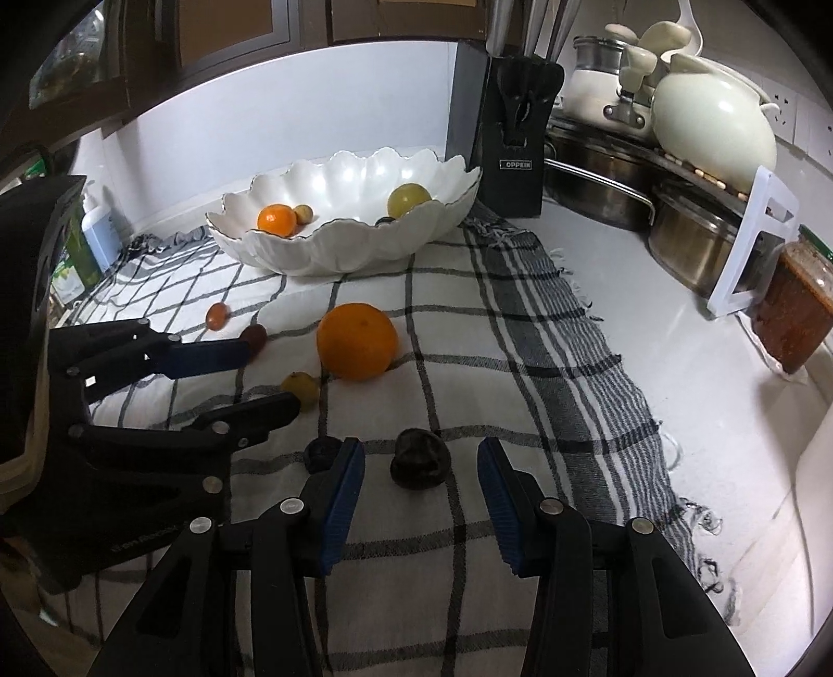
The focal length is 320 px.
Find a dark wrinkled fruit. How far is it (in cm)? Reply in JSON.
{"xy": [421, 465], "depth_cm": 12.9}
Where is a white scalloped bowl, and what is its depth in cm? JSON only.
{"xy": [291, 255], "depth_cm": 20.9}
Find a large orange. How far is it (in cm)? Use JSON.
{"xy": [356, 341], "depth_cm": 16.6}
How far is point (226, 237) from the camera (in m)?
0.20
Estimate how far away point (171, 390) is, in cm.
18.0
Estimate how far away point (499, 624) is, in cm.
9.4
